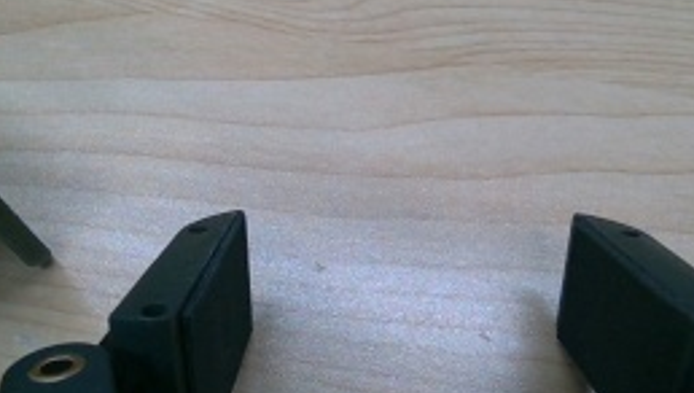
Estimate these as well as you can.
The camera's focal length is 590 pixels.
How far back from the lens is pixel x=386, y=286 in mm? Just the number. 109
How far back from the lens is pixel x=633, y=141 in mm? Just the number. 127
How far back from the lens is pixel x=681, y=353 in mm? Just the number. 64
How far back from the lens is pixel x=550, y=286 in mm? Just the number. 109
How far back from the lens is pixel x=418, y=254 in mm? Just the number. 113
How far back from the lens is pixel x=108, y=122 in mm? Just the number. 131
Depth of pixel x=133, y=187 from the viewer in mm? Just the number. 122
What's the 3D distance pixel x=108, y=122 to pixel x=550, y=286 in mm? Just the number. 99
